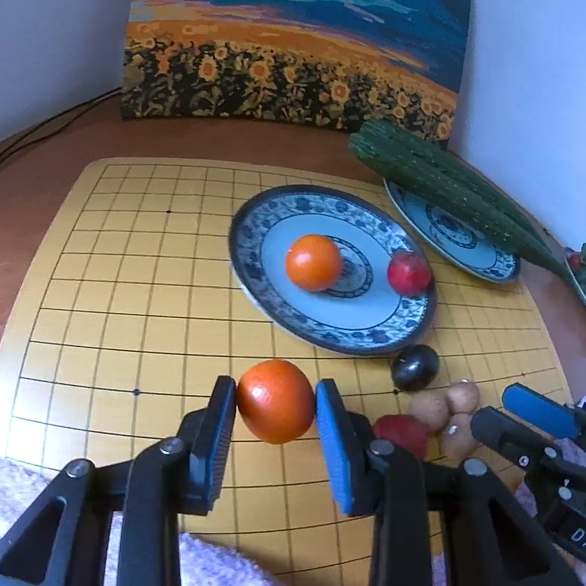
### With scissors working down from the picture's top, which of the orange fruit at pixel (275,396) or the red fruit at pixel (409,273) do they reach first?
the red fruit

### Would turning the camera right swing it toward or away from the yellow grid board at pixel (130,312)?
away from

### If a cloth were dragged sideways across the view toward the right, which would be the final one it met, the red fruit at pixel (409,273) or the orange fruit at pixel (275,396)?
the red fruit

